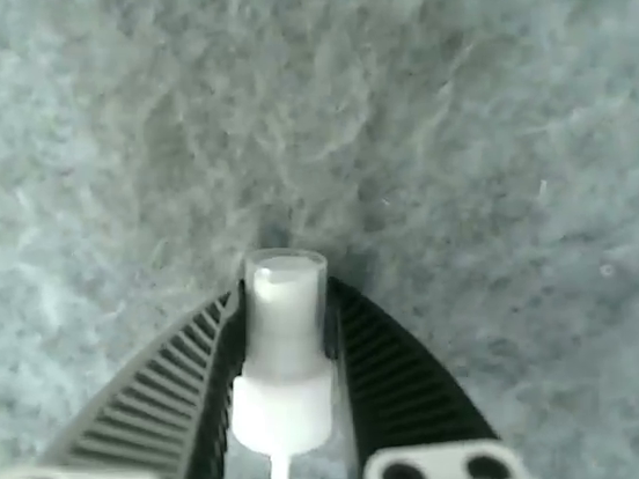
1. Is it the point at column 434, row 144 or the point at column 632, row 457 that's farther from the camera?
the point at column 632, row 457
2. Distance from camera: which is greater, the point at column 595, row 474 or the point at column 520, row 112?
the point at column 595, row 474
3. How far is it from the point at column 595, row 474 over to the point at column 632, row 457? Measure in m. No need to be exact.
0.01 m
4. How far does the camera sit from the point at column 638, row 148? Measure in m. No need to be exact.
0.12 m
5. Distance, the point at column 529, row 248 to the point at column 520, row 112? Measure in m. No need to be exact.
0.03 m
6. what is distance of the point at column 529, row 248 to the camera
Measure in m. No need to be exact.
0.12 m
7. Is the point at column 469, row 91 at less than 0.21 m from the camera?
yes
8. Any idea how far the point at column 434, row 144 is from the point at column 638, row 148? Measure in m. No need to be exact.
0.04 m
